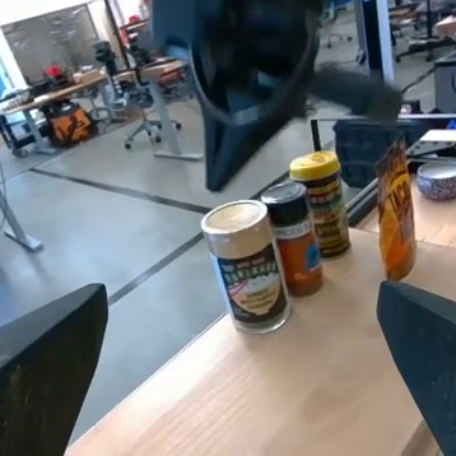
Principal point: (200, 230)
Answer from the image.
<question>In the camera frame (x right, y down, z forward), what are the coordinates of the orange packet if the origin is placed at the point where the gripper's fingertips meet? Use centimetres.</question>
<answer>(16.5, -2.8, 25.7)</answer>
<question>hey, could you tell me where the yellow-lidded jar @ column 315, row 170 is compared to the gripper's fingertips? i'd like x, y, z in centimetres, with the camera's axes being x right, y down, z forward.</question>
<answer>(10.3, -7.8, 29.7)</answer>
